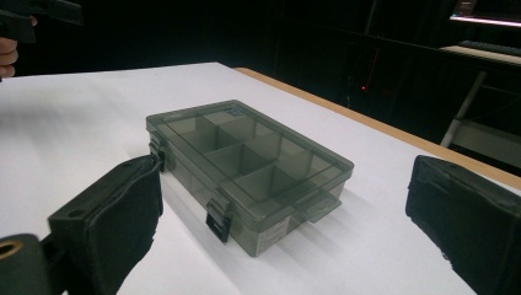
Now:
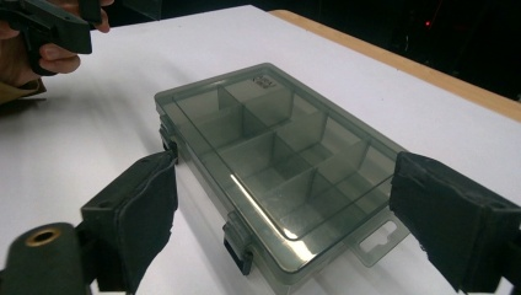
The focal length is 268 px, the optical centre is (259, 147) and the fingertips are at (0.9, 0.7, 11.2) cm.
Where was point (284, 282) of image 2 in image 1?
[256, 230]
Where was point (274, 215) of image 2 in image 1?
[247, 189]
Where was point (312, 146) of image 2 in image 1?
[272, 153]
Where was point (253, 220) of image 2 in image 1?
[232, 190]
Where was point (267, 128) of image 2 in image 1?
[237, 141]
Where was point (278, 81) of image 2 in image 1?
[244, 112]
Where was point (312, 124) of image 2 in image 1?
[271, 139]
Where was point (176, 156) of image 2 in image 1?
[161, 161]
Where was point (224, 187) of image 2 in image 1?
[208, 173]
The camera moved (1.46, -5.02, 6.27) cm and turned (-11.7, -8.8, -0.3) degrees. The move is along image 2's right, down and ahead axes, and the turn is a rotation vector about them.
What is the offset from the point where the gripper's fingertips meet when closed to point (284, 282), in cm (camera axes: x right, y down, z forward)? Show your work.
Match in image 1: (256, 230)
Lens distortion: small
Corrected for the turn = (256, 230) rotated by (11.7, 8.8, 0.3) degrees = (297, 173)
Shift in y = 173 - 282 = -109 px
Pixels from centre = 173 - 147 = 26 px
Depth = (focal length * move down - pixels from centre * move ahead) / shift = (268 * (-5.02) - 26 * 6.27) / (-109) = (-1345.36 - 163.02) / (-109) = -1508.38 / (-109) = 13.8 cm
Right of the camera = (x - centre x) * depth / focal length = (284 - 259) * 13.8 / 268 = 1.3 cm
Down from the camera = (y - centre y) * depth / focal length = (282 - 147) * 13.8 / 268 = 7.0 cm
From the fingertips = (right, down, depth) - fingertips = (1.3, 7.0, 13.8) - (0.9, 0.7, 11.2) = (0.4, 6.3, 2.6) cm
Would the fingertips close on that exact spot? no
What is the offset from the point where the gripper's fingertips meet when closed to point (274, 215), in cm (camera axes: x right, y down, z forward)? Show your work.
Match in image 1: (247, 189)
Lens distortion: small
Corrected for the turn = (247, 189) rotated by (11.7, 8.8, 0.3) degrees = (288, 134)
Shift in y = 134 - 215 = -81 px
Pixels from centre = 134 - 147 = -13 px
Depth = (focal length * move down - pixels from centre * move ahead) / shift = (268 * (-5.02) - (-13) * 6.27) / (-81) = (-1345.36 - (-81.51)) / (-81) = -1263.85 / (-81) = 15.6 cm
Right of the camera = (x - centre x) * depth / focal length = (274 - 259) * 15.6 / 268 = 0.9 cm
Down from the camera = (y - centre y) * depth / focal length = (215 - 147) * 15.6 / 268 = 4.0 cm
From the fingertips = (right, down, depth) - fingertips = (0.9, 4.0, 15.6) - (0.9, 0.7, 11.2) = (0.0, 3.3, 4.4) cm
Would the fingertips close on that exact spot? no
